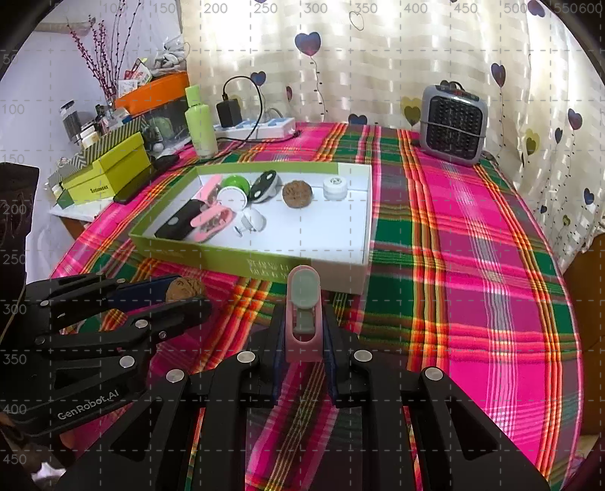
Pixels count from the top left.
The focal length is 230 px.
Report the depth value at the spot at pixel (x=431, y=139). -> 0.307 m.
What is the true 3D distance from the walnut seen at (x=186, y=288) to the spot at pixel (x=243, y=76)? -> 0.618 m.
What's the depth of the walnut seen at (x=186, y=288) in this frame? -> 0.130 m.
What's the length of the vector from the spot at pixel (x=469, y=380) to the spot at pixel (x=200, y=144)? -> 0.506 m.
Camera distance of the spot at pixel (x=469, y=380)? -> 0.110 m.
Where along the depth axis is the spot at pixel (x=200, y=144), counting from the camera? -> 0.382 m.
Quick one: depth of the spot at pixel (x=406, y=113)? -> 0.444 m.
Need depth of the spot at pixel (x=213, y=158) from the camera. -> 0.406 m.
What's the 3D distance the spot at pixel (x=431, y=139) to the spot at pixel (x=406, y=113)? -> 0.205 m.
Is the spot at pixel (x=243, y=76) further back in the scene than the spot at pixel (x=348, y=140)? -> Yes.
